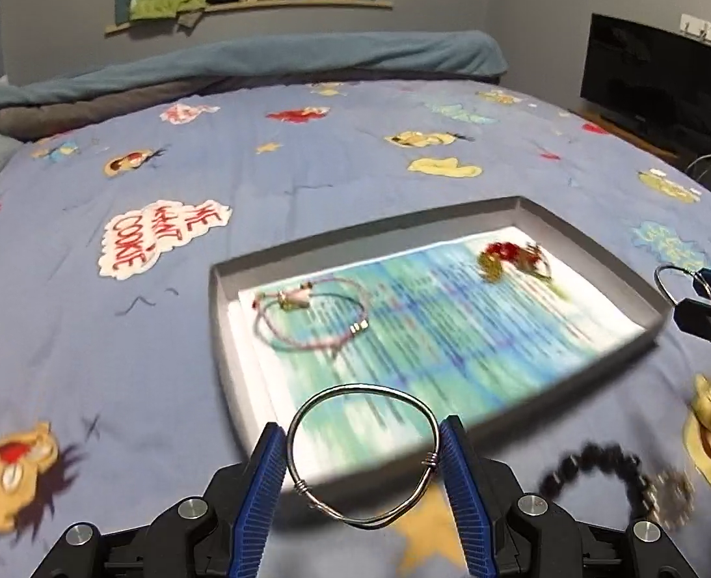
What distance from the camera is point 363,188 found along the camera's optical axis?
1.492 feet

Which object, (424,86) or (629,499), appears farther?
(424,86)

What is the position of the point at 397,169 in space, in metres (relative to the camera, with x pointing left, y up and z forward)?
(-0.053, 0.156, 0.503)

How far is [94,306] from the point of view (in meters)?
0.29

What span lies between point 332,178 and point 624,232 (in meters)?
0.36

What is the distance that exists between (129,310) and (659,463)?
0.40 metres

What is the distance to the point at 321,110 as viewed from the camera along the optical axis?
0.79 m

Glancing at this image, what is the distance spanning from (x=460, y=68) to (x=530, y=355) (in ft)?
3.96

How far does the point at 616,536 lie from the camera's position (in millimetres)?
57

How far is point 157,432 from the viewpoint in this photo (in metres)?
0.20

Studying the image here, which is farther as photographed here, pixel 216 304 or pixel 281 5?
pixel 281 5

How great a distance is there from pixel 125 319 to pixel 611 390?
355 millimetres

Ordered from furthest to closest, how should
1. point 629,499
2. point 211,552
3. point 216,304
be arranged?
point 216,304 → point 629,499 → point 211,552

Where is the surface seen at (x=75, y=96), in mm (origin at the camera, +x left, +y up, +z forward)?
(784, 567, 830)

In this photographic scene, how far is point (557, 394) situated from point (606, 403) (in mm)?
50

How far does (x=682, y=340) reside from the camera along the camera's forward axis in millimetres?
240

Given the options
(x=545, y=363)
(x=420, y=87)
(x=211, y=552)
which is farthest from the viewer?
(x=420, y=87)

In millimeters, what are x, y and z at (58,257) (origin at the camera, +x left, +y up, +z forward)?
(326, 44, 353)

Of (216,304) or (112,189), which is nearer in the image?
(216,304)

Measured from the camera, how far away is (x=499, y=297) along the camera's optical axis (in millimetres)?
293

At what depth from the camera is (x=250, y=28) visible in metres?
1.83

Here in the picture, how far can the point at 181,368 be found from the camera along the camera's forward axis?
0.794 ft

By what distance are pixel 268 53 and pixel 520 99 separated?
28.77 inches
